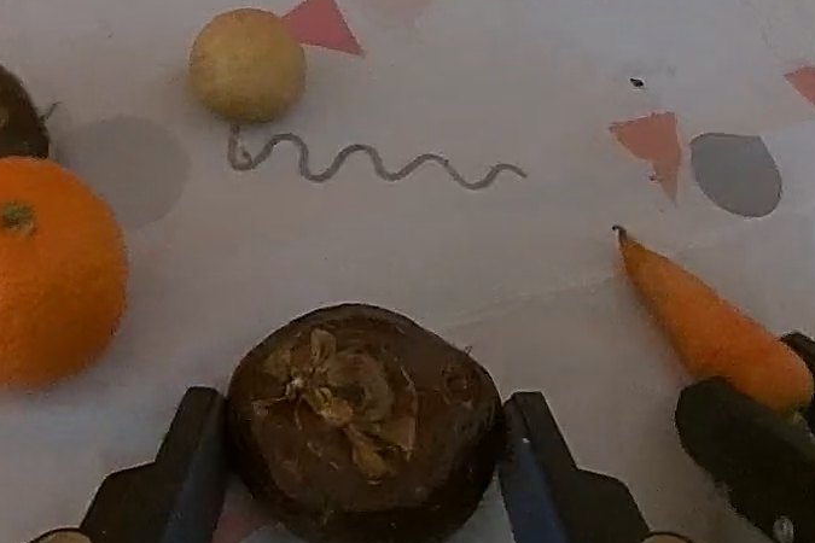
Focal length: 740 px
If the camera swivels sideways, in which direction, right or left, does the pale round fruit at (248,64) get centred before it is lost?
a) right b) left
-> b
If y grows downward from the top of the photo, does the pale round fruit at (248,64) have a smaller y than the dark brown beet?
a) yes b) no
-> a
